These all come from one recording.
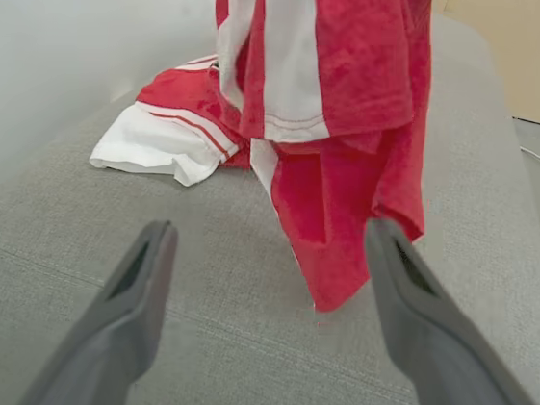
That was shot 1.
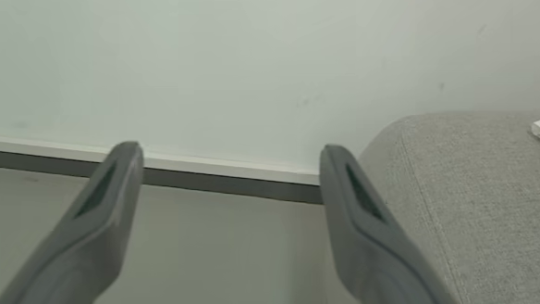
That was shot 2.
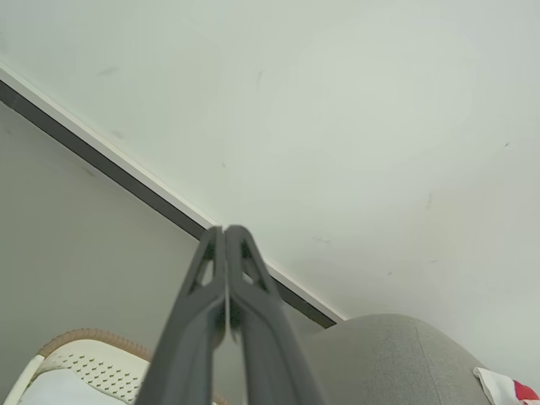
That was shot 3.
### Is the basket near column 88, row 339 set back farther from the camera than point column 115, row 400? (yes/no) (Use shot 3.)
no

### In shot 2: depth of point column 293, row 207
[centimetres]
83.0 centimetres

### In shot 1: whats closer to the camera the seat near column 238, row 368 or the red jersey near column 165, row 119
the seat

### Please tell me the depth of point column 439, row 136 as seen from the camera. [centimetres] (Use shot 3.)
70.9 centimetres

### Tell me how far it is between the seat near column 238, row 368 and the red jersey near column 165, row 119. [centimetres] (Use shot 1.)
25.1 centimetres

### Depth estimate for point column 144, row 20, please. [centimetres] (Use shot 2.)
65.9 centimetres

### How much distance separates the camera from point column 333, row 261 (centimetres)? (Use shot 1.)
32.6 centimetres

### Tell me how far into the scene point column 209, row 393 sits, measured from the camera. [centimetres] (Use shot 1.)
34.8 centimetres

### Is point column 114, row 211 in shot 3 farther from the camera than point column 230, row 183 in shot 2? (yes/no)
no

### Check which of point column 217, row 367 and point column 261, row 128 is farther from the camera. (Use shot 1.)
point column 217, row 367

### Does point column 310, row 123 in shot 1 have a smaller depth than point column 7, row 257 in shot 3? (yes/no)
yes

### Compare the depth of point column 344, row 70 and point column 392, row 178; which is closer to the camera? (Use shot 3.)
point column 344, row 70

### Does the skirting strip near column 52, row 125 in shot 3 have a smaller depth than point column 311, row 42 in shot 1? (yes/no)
no

